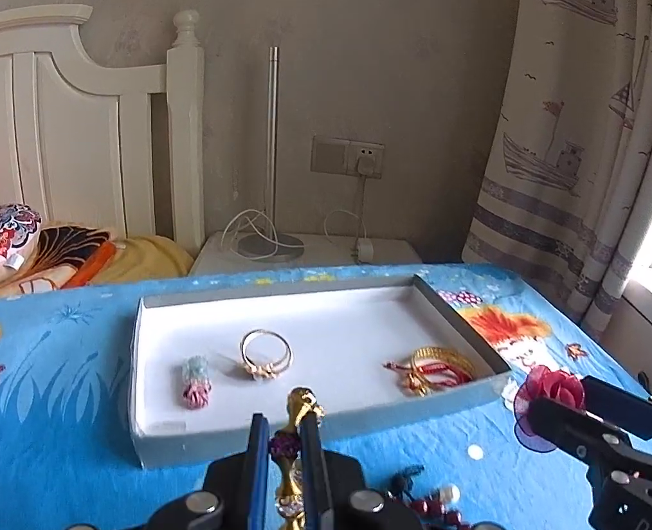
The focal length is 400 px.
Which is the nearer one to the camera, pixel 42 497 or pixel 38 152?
pixel 42 497

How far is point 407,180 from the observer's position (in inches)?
38.38

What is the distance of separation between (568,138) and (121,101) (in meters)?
0.939

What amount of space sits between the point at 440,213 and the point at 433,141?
192mm

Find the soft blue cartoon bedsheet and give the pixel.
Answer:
(42, 485)

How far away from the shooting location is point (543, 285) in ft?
2.313

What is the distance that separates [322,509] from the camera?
0.218 ft

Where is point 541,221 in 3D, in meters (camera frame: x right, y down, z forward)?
(0.410, -0.096, 0.676)

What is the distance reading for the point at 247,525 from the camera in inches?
2.44

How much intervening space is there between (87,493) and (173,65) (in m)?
0.836

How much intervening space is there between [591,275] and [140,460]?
0.623 meters

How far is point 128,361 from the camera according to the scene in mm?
292

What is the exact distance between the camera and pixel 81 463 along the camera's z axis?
0.643 feet

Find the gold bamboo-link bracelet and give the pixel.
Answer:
[294,485]

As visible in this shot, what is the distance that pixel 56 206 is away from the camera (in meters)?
0.861

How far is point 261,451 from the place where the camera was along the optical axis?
0.285 ft

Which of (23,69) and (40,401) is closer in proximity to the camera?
(40,401)

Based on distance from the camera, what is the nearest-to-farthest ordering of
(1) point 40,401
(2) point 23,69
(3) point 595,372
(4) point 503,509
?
(4) point 503,509 < (1) point 40,401 < (3) point 595,372 < (2) point 23,69

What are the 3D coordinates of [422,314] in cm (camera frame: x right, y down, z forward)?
(10.2, 4.9, 40.6)
